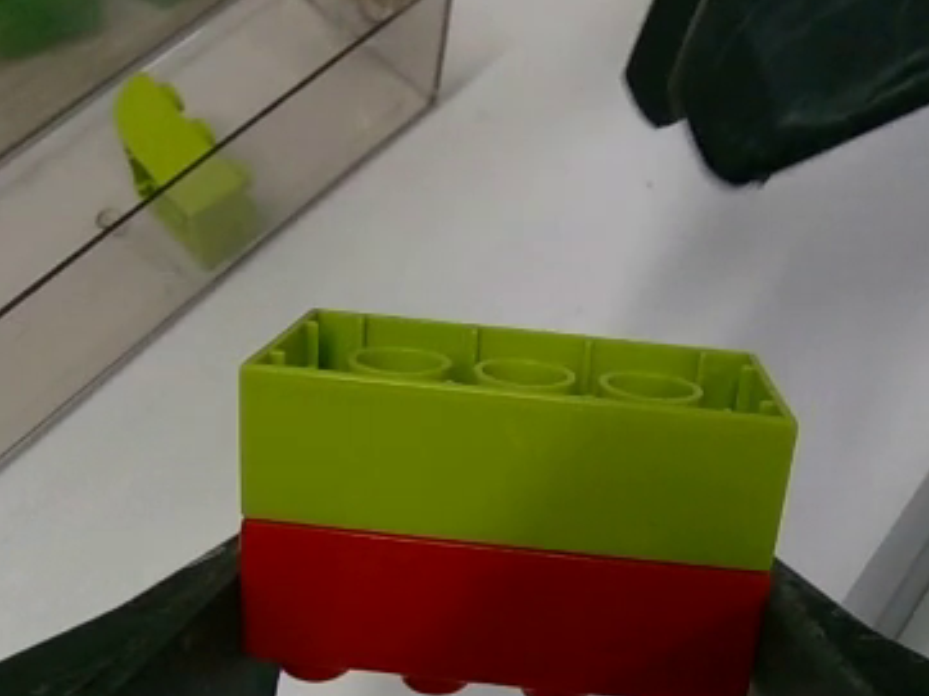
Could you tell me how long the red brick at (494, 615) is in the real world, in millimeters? 63 millimeters.
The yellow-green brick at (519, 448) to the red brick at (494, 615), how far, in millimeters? 21 millimeters.
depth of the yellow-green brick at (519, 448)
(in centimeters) 12 centimeters.
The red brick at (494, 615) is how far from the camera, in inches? 5 inches.
